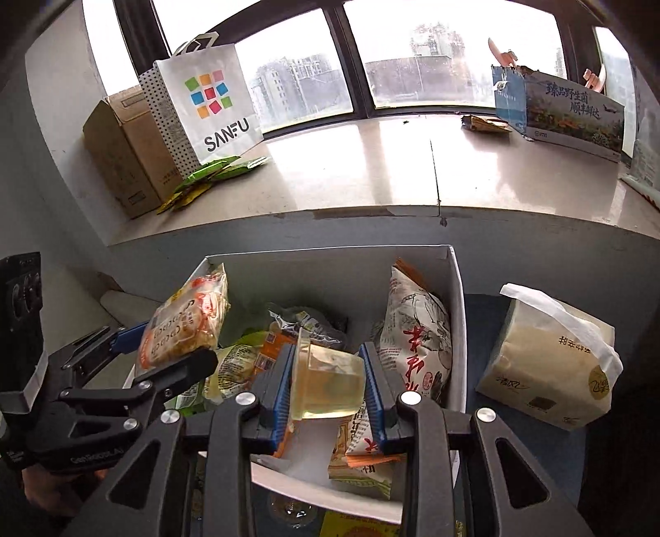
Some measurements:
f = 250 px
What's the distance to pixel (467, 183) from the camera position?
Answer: 24.7 centimeters
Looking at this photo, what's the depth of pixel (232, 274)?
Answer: 30.5 centimeters
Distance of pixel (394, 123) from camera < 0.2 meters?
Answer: no
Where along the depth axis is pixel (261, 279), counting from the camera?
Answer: 29.4 centimeters
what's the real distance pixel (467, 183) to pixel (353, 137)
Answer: 32.1 centimeters
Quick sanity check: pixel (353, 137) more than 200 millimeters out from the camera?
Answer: yes
